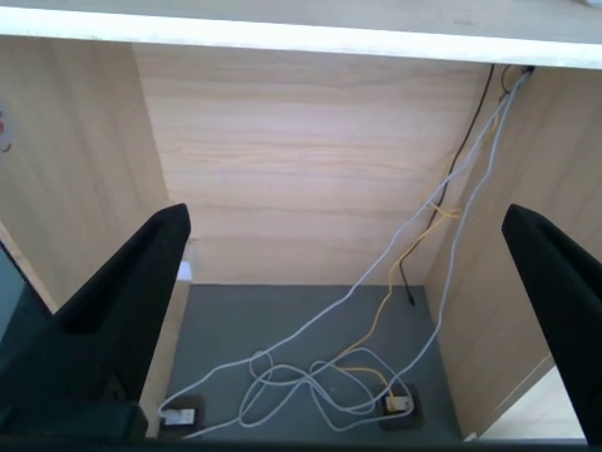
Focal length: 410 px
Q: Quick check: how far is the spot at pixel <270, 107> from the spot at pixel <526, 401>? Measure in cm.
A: About 79.9 centimeters
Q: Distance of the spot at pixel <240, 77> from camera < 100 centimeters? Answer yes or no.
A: Yes
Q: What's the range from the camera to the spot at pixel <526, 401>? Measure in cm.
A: About 81.2 centimeters
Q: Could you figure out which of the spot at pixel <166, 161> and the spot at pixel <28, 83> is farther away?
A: The spot at pixel <166, 161>
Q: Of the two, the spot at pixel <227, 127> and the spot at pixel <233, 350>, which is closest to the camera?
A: The spot at pixel <227, 127>
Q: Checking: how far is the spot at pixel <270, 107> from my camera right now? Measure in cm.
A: About 89.9 centimeters
